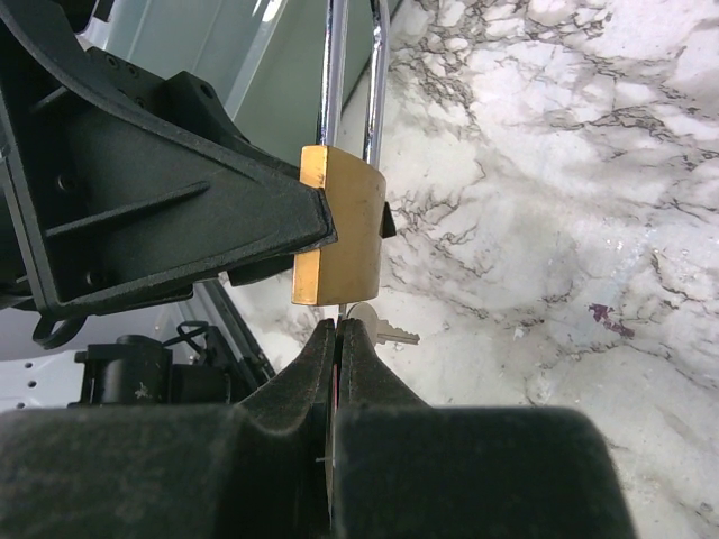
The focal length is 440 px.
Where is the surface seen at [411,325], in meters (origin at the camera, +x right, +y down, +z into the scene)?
(0.035, 0.038, 0.320)

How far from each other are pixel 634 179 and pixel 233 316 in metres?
0.440

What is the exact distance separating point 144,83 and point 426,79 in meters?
0.243

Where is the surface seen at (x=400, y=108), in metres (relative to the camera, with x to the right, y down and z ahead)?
(0.032, -0.142, 0.380)

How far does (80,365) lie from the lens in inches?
15.24

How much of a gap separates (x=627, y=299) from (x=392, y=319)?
0.530 ft

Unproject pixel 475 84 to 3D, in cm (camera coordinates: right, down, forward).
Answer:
(8.3, -13.8, 32.1)

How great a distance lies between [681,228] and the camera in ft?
0.681

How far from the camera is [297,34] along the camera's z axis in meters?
0.359

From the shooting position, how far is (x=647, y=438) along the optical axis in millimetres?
201

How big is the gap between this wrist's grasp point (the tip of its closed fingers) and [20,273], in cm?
13.2

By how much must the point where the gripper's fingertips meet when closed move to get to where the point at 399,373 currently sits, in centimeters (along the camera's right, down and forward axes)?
(3.2, 5.4, 17.1)

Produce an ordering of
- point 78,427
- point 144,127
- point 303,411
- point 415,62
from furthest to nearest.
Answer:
point 415,62
point 144,127
point 303,411
point 78,427

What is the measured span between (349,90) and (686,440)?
382mm

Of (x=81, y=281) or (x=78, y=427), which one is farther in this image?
(x=81, y=281)

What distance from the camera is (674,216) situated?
0.691ft

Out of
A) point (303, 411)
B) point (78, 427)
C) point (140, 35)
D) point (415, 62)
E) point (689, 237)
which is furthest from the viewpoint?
point (415, 62)

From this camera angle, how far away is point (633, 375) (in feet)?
0.690

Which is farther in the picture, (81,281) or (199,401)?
(199,401)

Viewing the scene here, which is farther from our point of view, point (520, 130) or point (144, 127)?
point (520, 130)

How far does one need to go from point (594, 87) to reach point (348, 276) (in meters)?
0.213

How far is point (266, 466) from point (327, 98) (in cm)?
10.8

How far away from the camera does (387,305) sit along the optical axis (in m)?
0.342

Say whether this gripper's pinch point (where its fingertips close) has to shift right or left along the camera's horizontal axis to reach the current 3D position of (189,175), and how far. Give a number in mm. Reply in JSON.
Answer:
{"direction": "left", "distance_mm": 43}

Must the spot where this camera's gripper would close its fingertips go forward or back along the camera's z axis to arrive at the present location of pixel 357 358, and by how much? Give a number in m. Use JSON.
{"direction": "back", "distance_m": 0.044}

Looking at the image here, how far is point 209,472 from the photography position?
3.2 centimetres

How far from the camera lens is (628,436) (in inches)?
8.12
